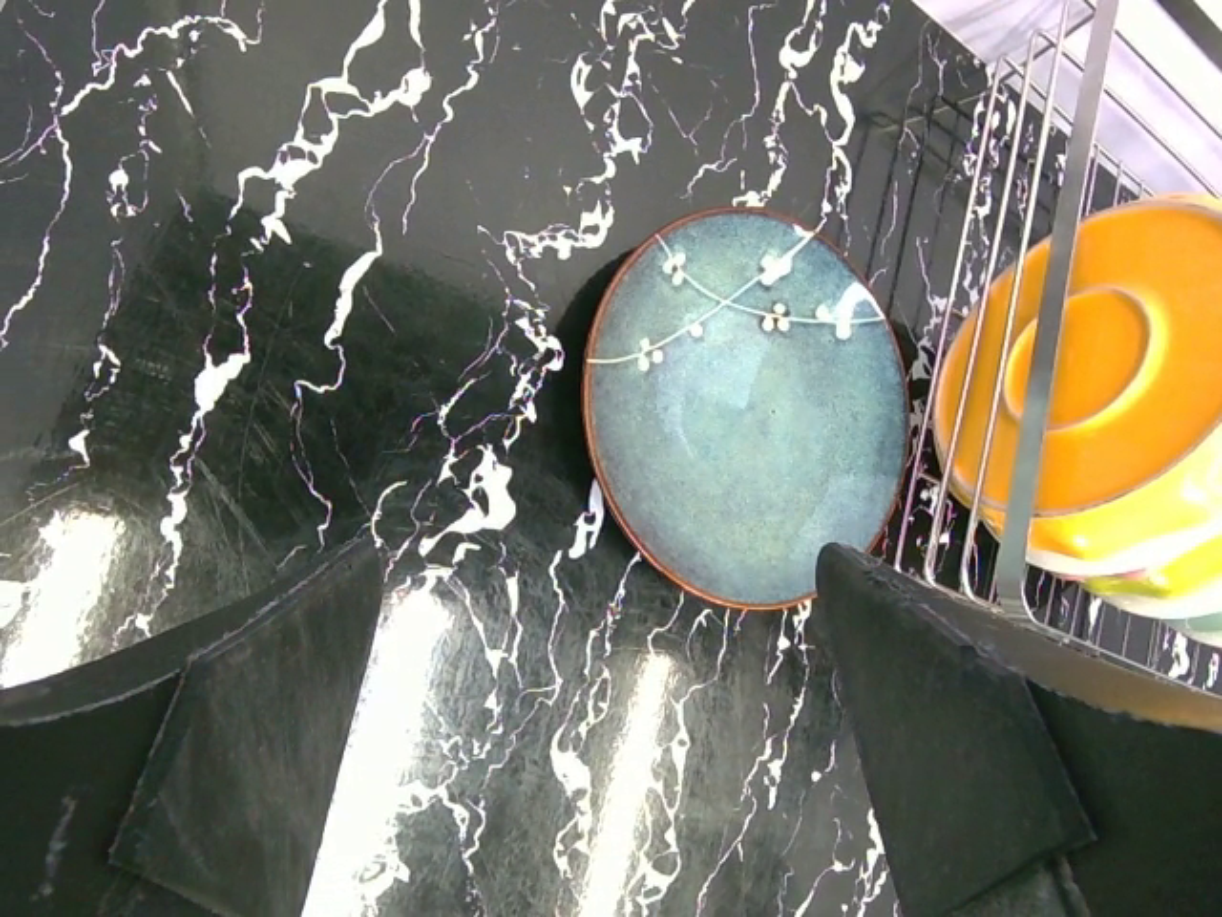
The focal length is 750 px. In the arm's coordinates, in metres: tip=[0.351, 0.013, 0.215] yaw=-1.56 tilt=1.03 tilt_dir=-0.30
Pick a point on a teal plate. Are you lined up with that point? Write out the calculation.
Teal plate: pixel (745, 402)
Where the gripper would land if lowered straight down: (397, 544)
Offset right in the picture ≈ 0.183 m
Offset up in the picture ≈ 0.078 m
Picture right, in the arm's axes = (cos(yaw), sin(yaw)) = (cos(-1.56), sin(-1.56)) = (0.011, -1.000)
Picture up, in the arm's axes = (-sin(yaw), cos(yaw)) = (1.000, 0.011)
Move = offset right × picture right + offset up × picture up = 0.183 × (0.011, -1.000) + 0.078 × (1.000, 0.011) = (0.080, -0.182) m
Goal = tip + move = (0.351, 0.013) + (0.080, -0.182) = (0.431, -0.169) m
Length of the move = √(0.080² + (-0.182)²) = 0.199 m
Lined up (within 0.02 m)? 0.199 ≥ 0.02, so no
